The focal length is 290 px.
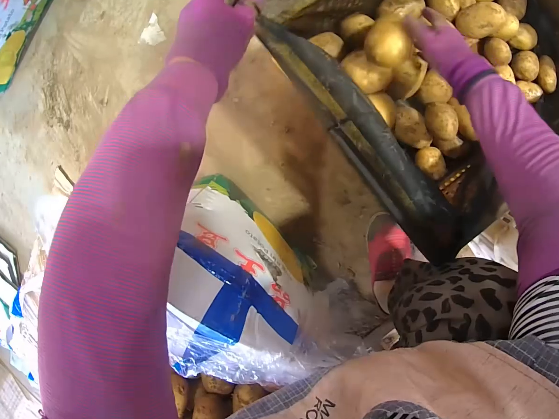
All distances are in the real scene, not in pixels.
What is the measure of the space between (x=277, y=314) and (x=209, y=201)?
18.6cm

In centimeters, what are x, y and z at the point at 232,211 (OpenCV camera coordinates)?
(-7.0, 0.3, 42.5)

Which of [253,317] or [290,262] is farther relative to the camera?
[290,262]

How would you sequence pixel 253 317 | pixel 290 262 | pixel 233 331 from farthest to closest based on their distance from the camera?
pixel 290 262, pixel 253 317, pixel 233 331

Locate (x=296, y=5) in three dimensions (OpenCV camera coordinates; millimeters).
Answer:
(6, -230, 267)

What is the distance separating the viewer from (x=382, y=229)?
0.548m

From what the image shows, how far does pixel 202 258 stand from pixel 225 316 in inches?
2.84

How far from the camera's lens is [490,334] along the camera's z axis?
0.632 ft

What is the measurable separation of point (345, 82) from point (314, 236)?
1.216 feet

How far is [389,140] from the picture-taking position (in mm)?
293

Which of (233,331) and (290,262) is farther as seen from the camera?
(290,262)

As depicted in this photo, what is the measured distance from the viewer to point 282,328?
32.2 centimetres

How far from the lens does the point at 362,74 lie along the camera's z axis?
1.238 ft

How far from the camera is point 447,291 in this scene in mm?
265

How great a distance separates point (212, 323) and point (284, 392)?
9.4cm

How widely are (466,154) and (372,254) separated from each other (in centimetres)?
27.5

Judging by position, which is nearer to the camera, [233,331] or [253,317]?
[233,331]

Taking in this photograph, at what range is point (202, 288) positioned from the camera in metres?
0.272

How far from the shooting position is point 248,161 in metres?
0.560

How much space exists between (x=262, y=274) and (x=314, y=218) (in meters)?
0.258

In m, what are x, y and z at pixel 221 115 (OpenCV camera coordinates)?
(-0.118, -0.181, 0.539)

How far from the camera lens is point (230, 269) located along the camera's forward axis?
0.316m

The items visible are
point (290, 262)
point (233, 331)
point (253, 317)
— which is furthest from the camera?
point (290, 262)
